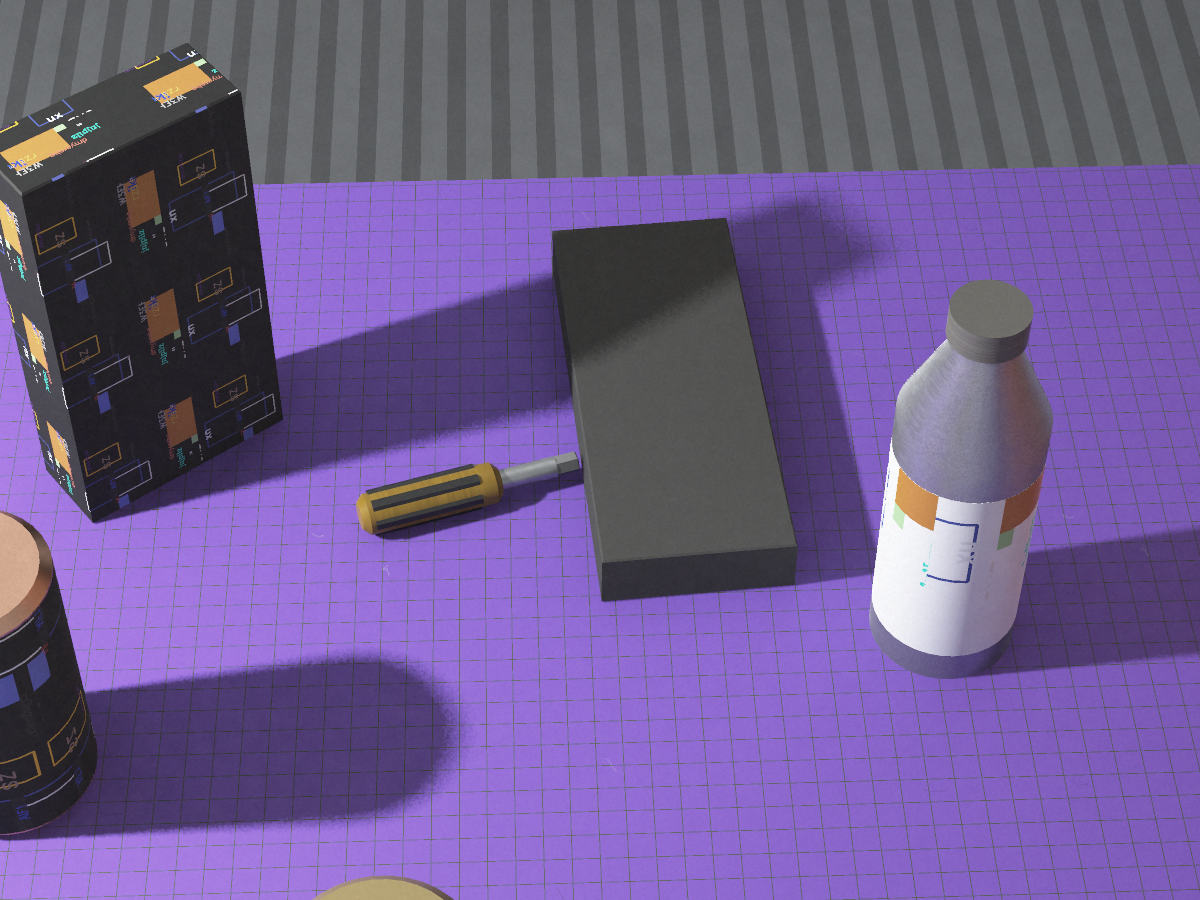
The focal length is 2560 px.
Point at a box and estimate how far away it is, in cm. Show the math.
Location: (670, 412)
Opposite edges: (575, 422), (764, 394)
Span in the image = √((764 - 575)² + (422 - 394)²) = 191 px
True span ≈ 8.3 cm
Depth = focal length · true span / span in the image = 2560 · 8.3 / 191 = 111.2 cm
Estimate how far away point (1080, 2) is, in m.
2.76
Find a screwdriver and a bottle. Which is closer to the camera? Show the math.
Screwdriver: pixel (451, 492), depth ≈ 107.4 cm
Bottle: pixel (962, 490), depth ≈ 94.6 cm
Compare the depths: 94.6 < 107.4
Answer: bottle
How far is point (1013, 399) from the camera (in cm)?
92.9
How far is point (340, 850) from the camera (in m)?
0.97
